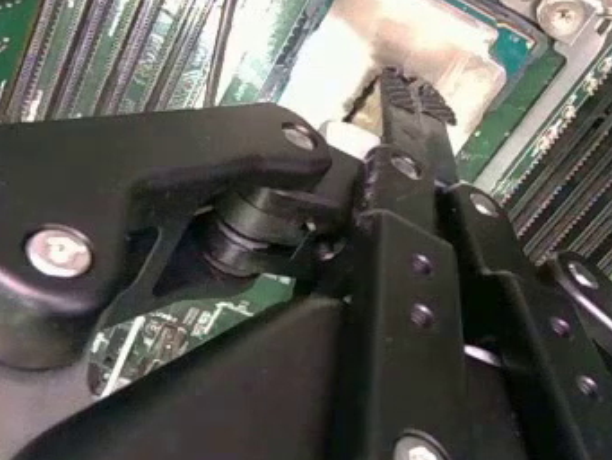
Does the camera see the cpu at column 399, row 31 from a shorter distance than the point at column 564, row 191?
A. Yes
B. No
A
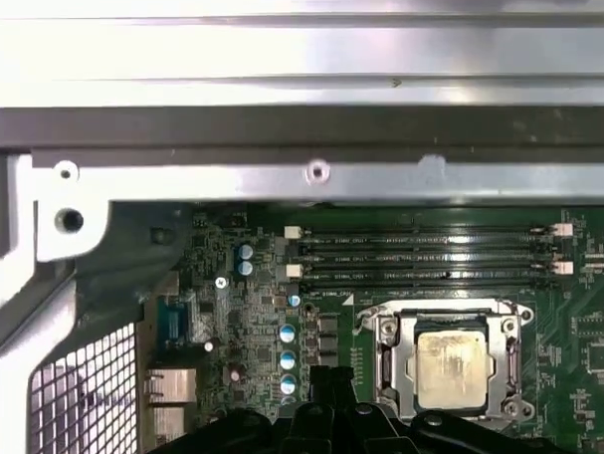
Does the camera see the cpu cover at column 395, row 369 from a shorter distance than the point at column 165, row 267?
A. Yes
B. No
B
